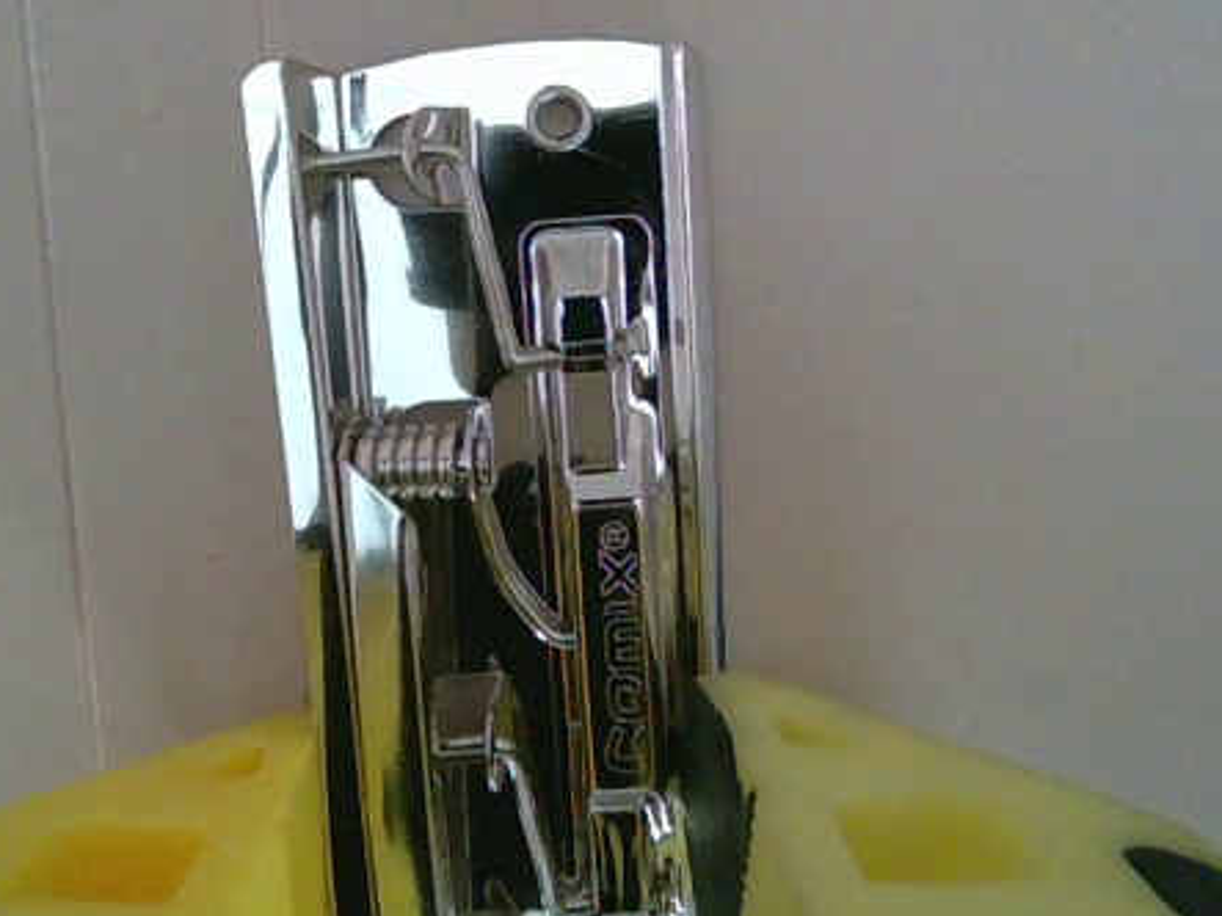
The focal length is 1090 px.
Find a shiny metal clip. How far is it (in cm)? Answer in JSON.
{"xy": [481, 224], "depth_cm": 8.9}
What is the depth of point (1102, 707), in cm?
9.5
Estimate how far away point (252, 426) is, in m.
0.10
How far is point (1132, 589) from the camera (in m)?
0.09
